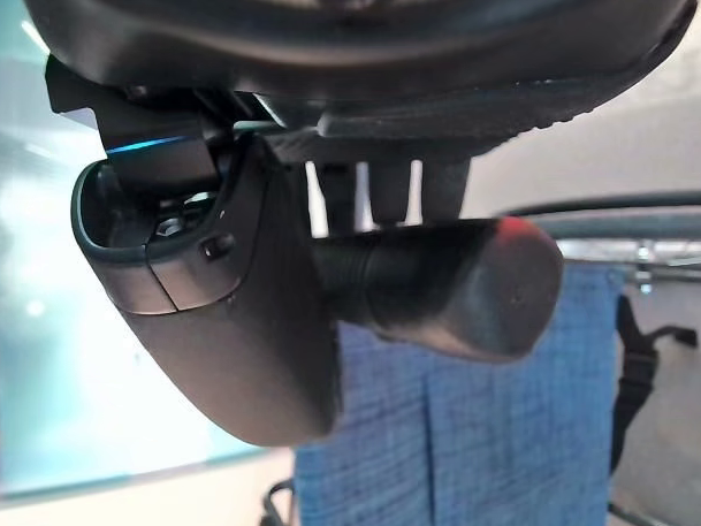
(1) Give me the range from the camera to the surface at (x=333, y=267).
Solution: ~0.096 m
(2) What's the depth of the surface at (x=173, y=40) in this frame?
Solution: ~0.037 m
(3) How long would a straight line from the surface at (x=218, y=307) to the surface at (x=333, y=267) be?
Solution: ~0.045 m
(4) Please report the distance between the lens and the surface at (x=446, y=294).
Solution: ~0.070 m
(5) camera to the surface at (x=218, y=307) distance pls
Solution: ~0.055 m
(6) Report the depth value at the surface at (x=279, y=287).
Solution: ~0.060 m
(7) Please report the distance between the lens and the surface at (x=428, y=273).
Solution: ~0.075 m
